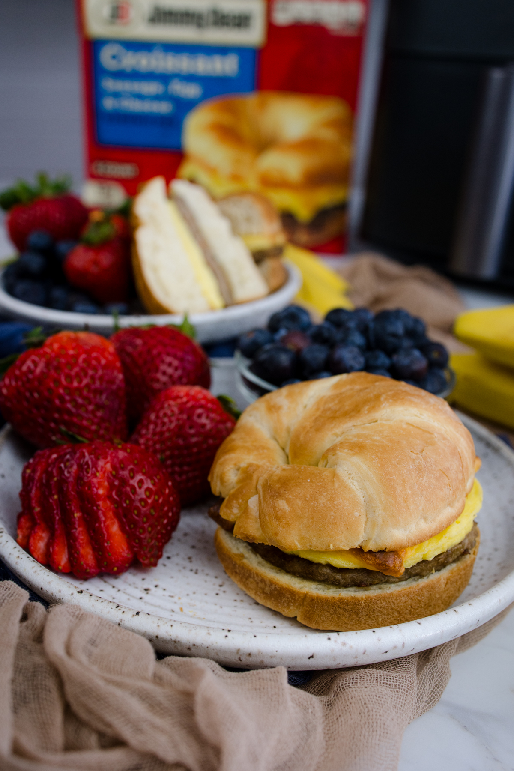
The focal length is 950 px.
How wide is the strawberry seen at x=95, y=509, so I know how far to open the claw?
Around 4.8cm.

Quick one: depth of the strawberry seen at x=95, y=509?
Around 34.0cm.

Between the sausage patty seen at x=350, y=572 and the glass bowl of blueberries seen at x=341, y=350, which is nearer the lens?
The sausage patty.

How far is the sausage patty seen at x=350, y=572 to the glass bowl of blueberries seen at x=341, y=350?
Around 12.8cm.

